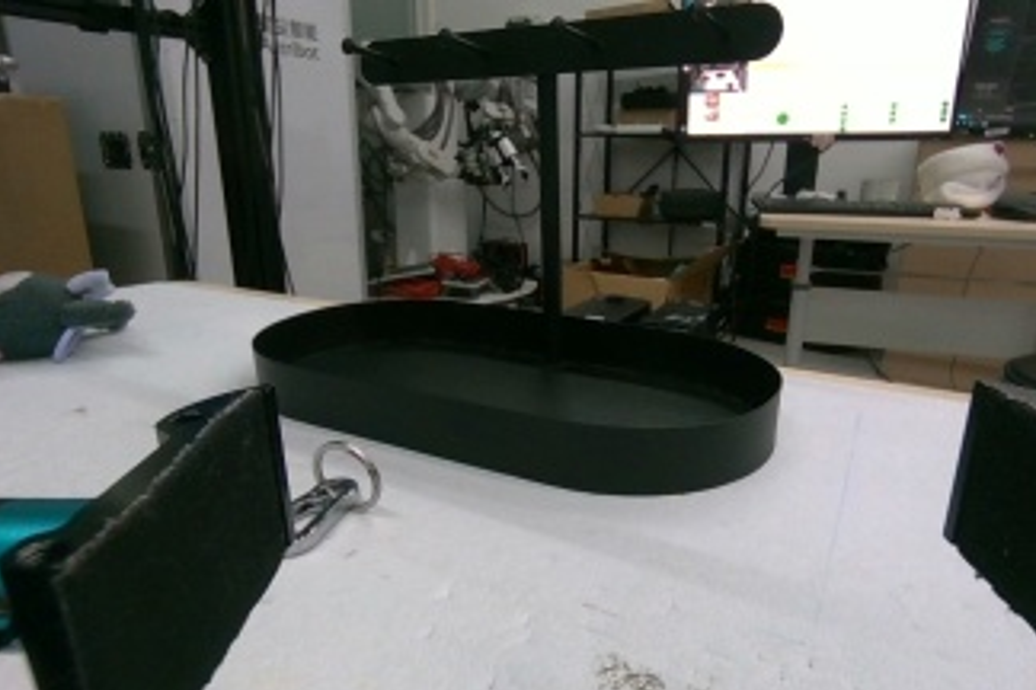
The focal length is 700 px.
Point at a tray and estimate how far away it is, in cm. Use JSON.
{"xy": [519, 432], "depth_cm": 29.1}
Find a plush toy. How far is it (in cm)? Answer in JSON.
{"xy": [7, 321], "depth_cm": 42.9}
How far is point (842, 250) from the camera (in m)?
2.50
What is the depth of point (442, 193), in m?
3.21
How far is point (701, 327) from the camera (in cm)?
186.7
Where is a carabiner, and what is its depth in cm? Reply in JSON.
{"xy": [321, 487], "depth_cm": 27.1}
